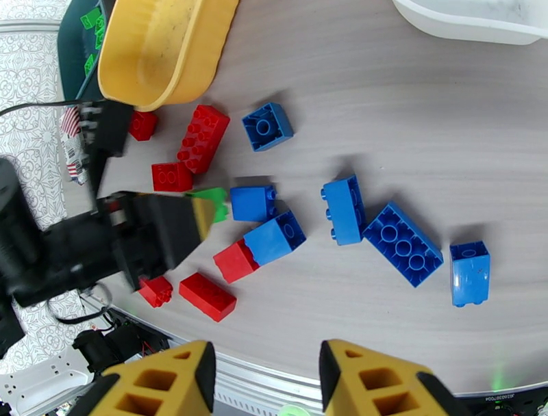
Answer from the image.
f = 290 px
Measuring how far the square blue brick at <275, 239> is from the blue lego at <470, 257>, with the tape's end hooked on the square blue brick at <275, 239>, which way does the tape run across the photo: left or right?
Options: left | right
right
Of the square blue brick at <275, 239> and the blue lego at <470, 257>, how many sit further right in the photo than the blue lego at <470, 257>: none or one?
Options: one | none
none
